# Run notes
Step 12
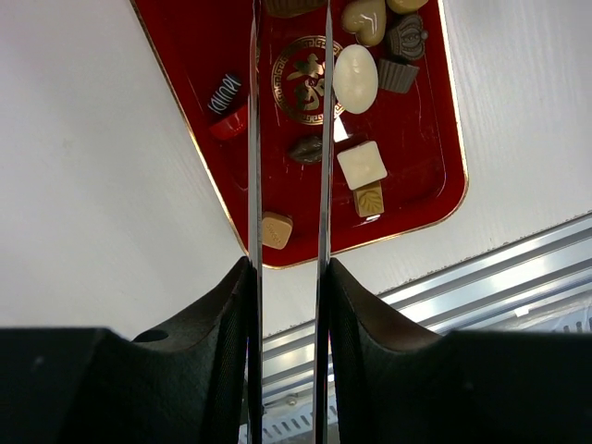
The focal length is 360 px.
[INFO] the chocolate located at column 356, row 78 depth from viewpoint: 22 centimeters
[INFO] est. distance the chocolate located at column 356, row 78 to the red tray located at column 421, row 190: 10 centimeters
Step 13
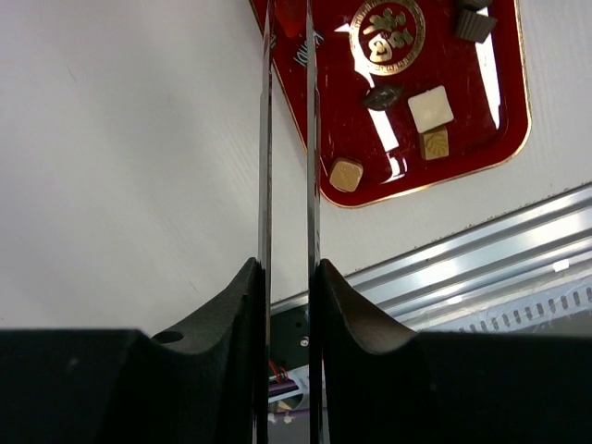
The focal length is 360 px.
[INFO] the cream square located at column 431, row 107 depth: 27 centimeters
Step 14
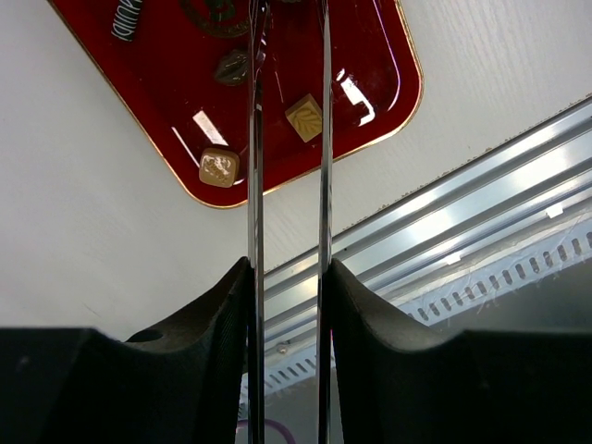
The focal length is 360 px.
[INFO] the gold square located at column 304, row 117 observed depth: 22 centimeters
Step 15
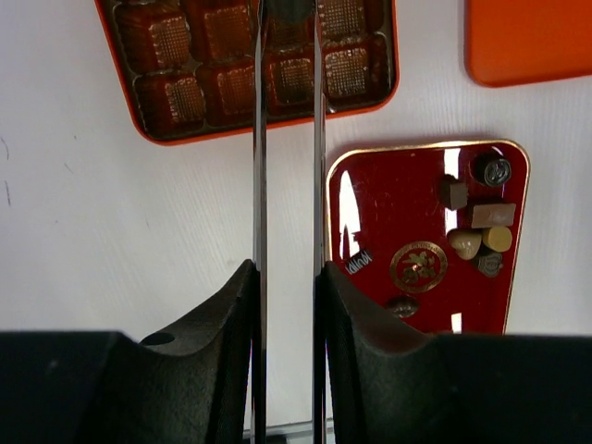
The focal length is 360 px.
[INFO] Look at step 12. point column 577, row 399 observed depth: 3 centimeters
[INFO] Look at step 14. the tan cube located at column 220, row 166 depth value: 25 centimeters
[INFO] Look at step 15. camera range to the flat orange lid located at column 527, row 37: 27 centimeters
